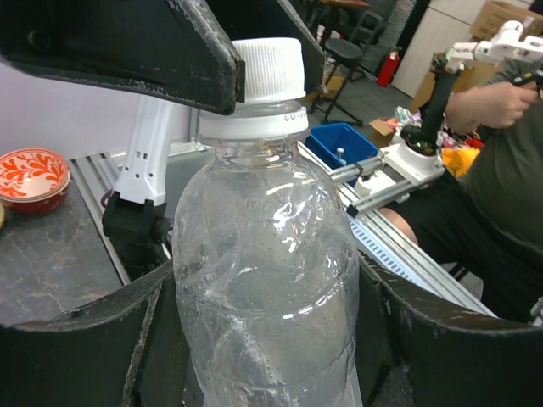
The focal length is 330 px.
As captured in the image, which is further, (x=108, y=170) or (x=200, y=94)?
(x=108, y=170)

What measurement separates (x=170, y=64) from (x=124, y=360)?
3.34 inches

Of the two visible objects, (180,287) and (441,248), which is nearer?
(180,287)

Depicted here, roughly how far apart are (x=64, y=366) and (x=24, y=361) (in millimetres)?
13

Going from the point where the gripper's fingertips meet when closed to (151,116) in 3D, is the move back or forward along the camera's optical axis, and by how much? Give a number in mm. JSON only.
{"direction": "forward", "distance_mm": 292}

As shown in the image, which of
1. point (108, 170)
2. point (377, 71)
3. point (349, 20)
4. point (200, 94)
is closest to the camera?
point (200, 94)

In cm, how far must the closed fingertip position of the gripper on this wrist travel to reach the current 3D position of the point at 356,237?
63.3

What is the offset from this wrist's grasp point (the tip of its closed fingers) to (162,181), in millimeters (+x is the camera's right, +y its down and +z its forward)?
(-164, -52, 331)

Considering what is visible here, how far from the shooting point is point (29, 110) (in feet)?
1.985

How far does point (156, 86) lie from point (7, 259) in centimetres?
59.9

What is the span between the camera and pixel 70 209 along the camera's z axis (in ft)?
2.033

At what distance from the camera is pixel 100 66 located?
97mm

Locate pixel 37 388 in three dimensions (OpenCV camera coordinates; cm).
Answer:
(-4.7, 3.6, 6.5)

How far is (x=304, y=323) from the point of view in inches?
3.56

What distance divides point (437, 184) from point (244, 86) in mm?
1061

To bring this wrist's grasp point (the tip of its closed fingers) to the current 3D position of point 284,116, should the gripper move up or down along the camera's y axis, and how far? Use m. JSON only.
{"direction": "up", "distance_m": 0.043}

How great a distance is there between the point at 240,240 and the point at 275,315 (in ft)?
0.071

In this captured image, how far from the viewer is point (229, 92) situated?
0.255 ft

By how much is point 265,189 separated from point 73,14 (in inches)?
3.02

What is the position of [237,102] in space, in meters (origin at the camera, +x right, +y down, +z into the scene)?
(-0.010, -0.026, 0.083)

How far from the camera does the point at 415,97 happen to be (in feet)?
11.227

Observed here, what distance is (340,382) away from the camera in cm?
10.8

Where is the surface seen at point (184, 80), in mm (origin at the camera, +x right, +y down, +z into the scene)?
(-23, -31, 82)

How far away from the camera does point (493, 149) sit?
2.890ft

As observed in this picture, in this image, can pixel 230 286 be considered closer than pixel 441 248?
Yes

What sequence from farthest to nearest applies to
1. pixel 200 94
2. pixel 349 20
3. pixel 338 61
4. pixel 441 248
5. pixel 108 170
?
pixel 349 20
pixel 338 61
pixel 441 248
pixel 108 170
pixel 200 94

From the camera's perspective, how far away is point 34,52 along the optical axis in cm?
10.0
